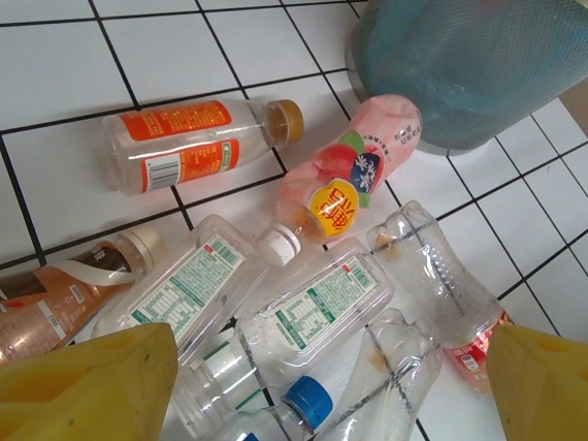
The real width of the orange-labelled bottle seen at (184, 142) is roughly 5.7 cm.
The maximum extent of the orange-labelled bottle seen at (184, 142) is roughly 15.9 cm.
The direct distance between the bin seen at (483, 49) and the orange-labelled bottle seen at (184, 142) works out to 24.6 cm.
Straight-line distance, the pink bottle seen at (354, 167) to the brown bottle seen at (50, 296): 22.0 cm.
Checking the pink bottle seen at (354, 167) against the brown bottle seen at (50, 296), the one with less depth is the brown bottle.
